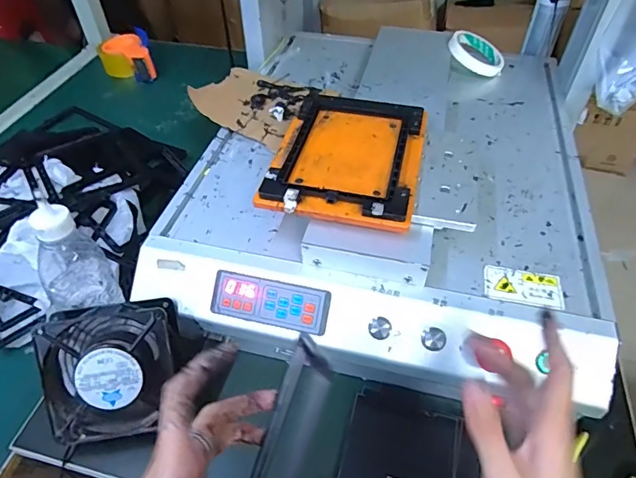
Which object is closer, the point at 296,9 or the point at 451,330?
the point at 451,330

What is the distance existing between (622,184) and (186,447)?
2.156 m

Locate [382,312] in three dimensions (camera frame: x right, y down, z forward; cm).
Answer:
(6.1, 7.0, 42.8)

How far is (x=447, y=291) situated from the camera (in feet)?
1.398

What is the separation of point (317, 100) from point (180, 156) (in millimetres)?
281

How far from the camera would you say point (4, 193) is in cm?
63.3

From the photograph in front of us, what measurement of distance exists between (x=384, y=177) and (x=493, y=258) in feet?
0.447

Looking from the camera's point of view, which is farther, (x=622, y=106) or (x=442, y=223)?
(x=622, y=106)

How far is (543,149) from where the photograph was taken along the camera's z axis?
57.6cm

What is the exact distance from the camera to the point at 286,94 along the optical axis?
2.132ft

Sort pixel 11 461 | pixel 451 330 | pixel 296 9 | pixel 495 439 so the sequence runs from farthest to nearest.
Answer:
pixel 296 9 → pixel 11 461 → pixel 451 330 → pixel 495 439

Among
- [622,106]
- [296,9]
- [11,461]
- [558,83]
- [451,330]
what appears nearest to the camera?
[451,330]

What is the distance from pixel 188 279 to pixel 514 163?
41.0 centimetres

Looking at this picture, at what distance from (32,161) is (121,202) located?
0.460 feet

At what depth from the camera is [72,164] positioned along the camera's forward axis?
25.86 inches

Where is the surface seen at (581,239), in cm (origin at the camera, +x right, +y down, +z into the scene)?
(27.8, 0.1, 47.7)

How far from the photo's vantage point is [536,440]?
10.29 inches

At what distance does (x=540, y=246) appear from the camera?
1.521 ft

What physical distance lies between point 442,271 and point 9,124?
34.07 inches

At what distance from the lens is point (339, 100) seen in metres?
0.558

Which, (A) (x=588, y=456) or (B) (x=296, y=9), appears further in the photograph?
(B) (x=296, y=9)

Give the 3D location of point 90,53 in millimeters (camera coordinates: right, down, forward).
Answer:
(-525, -429, 1038)

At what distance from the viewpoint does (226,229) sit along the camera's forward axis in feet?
1.594
